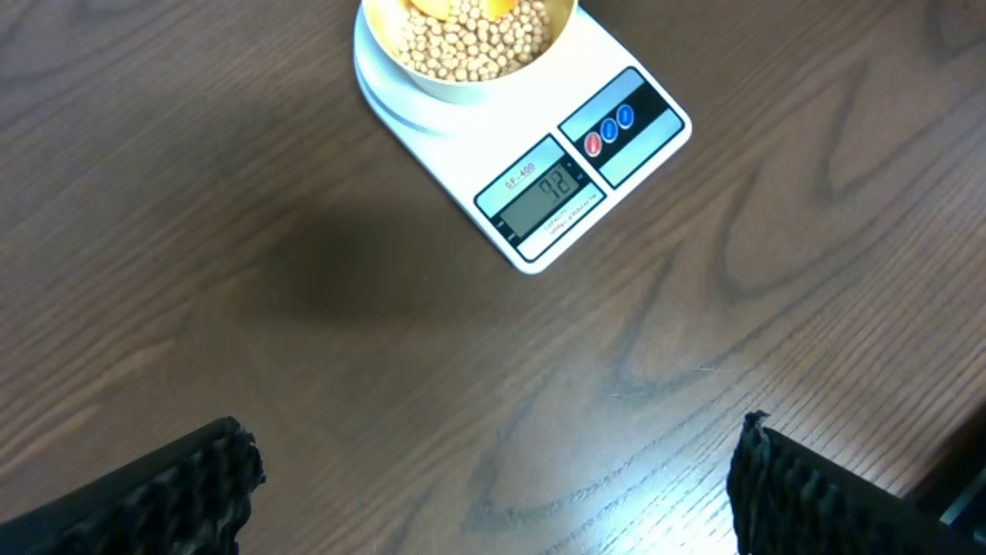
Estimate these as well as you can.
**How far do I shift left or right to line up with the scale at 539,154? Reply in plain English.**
It's 3 centimetres to the right.

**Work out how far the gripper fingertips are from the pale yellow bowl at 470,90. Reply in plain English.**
Distance is 24 centimetres.

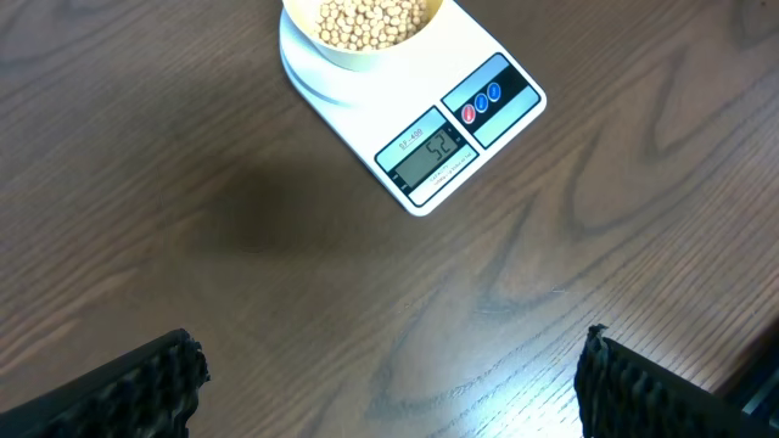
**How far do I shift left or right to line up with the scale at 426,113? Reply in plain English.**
It's 3 centimetres to the right.

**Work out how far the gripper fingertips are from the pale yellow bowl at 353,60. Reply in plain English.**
Distance is 24 centimetres.

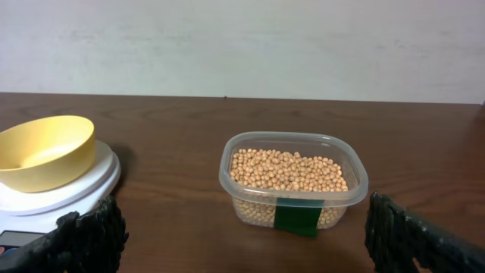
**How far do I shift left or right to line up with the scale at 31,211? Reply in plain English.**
It's 23 centimetres to the left.

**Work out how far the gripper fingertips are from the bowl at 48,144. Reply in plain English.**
Distance is 36 centimetres.

